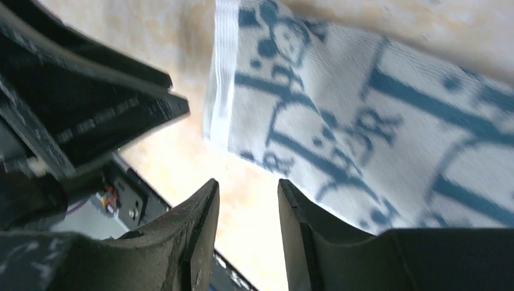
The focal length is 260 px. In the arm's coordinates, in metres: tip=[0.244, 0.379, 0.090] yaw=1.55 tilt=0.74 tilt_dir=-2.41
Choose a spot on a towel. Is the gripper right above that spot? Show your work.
Towel: pixel (373, 122)
Spot straight below the gripper: (291, 153)
Gap right in the image ≈ 0.054 m
Gap up in the image ≈ 0.033 m
Image right, in the arm's axes = (cos(yaw), sin(yaw)) = (cos(1.55), sin(1.55)) = (0.021, 1.000)
Image up, in the arm's axes = (-sin(yaw), cos(yaw)) = (-1.000, 0.021)
Move = gap right × image right + gap up × image up = 0.054 × (0.021, 1.000) + 0.033 × (-1.000, 0.021) = (-0.032, 0.055) m
Target = tip + move = (0.244, 0.379) + (-0.032, 0.055) = (0.212, 0.434) m
Distance to move = √((-0.032)² + 0.055²) = 0.064 m
Lined up (within 0.02 m)? 0.064 ≥ 0.02, so no
